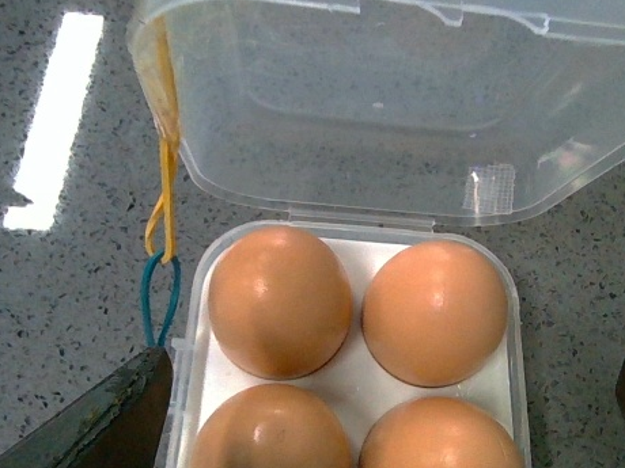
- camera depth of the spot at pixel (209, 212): 214 mm
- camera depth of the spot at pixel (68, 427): 76 mm
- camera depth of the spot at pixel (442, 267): 146 mm
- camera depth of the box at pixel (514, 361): 158 mm
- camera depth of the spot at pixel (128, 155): 223 mm
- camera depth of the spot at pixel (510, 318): 161 mm
